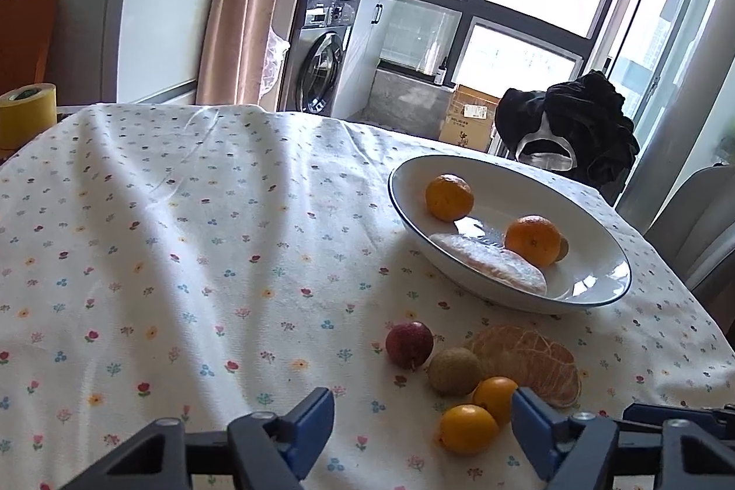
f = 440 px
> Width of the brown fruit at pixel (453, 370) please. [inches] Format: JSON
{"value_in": 1.2}
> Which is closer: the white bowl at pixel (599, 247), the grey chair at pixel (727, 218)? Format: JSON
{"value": "white bowl"}
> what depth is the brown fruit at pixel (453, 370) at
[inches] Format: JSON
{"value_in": 8.6}
